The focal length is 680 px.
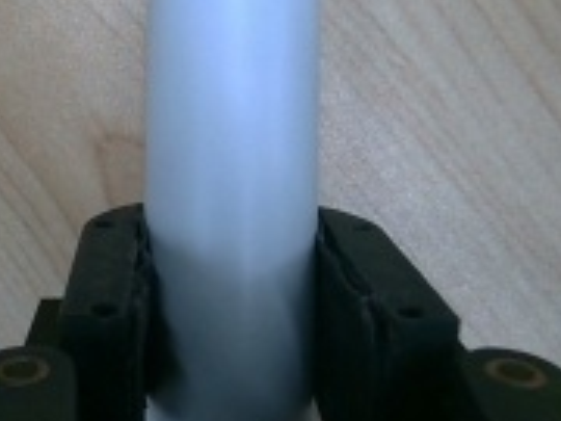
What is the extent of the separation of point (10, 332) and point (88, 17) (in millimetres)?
54

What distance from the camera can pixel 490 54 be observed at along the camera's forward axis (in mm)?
114

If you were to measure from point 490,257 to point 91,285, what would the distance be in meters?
0.068

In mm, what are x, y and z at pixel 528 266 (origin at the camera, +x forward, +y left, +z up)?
(117, -39, -9)

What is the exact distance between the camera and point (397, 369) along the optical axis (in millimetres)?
73

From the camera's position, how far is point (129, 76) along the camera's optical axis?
0.108 metres

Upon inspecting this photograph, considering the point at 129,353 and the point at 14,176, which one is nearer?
the point at 129,353

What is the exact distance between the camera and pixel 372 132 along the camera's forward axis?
11.3 centimetres

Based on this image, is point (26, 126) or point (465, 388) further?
point (26, 126)

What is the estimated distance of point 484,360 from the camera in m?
0.074

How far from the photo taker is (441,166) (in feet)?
0.375

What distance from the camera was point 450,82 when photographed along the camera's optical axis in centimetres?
11.4

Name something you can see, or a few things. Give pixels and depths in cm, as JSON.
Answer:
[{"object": "white toothbrush handle", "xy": [232, 79], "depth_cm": 8.1}]

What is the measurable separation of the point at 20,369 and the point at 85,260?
0.65 inches

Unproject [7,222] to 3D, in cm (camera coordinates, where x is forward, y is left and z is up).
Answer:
(10.6, 4.5, -0.2)

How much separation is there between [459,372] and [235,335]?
1.03 inches

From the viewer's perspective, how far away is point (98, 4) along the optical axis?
10.7 centimetres
